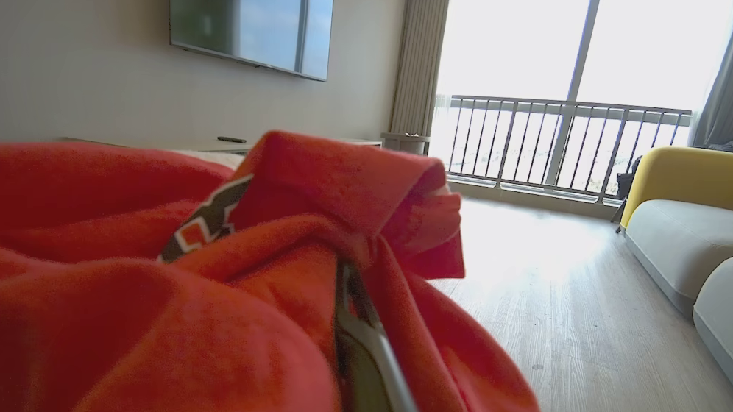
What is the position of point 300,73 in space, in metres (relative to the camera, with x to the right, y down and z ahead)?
(-0.392, -0.786, 2.175)

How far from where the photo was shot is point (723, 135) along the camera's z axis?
2711 millimetres

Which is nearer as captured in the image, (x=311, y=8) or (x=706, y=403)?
(x=706, y=403)

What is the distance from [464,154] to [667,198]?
65.55 inches

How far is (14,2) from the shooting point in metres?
1.013

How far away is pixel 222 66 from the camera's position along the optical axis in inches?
68.89

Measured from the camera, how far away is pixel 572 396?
0.979 meters

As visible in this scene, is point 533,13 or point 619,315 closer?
point 619,315

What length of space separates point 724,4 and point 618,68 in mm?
718

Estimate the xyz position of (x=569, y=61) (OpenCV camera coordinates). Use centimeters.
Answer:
(165.5, -118.0, 317.8)

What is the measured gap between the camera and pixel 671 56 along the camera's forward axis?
2897 mm

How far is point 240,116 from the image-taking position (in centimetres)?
191.3

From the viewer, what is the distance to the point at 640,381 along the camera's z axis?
1.076 metres

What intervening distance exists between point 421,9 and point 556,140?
5.362 ft

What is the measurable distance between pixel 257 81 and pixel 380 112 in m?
1.571

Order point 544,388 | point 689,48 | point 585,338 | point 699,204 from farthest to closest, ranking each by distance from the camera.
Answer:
point 689,48 > point 699,204 > point 585,338 > point 544,388

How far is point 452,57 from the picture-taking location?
3.433 metres

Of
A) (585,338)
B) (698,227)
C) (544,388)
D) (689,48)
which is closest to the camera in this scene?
(544,388)

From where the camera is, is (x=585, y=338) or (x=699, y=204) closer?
(x=585, y=338)

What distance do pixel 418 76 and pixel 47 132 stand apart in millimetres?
2920

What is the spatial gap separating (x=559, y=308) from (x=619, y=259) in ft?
2.931

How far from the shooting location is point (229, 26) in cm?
165.4

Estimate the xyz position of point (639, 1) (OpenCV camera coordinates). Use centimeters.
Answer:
(203.5, -153.0, 291.6)
